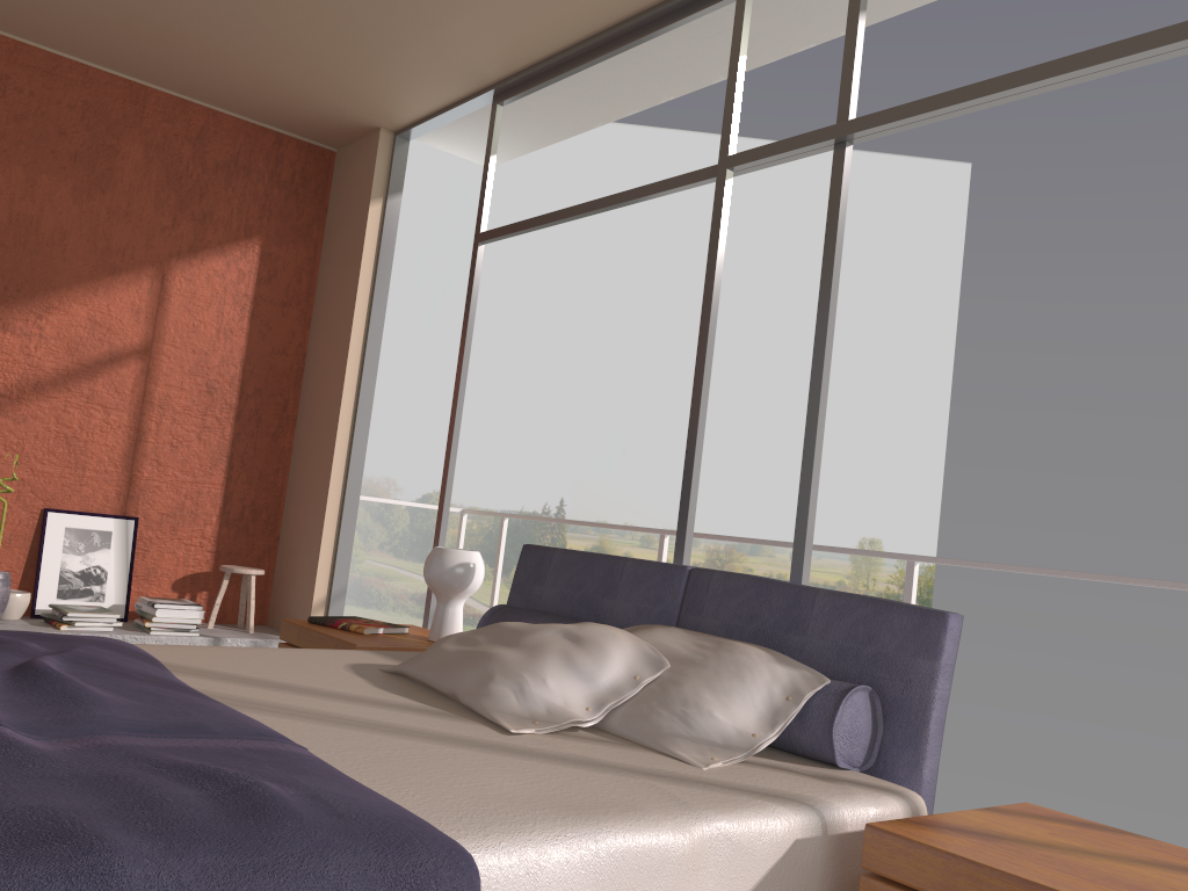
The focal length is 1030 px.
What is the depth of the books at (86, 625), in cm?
506.2
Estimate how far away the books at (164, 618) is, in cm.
530.2
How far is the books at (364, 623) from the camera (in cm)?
385.5
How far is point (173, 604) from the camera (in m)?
5.300
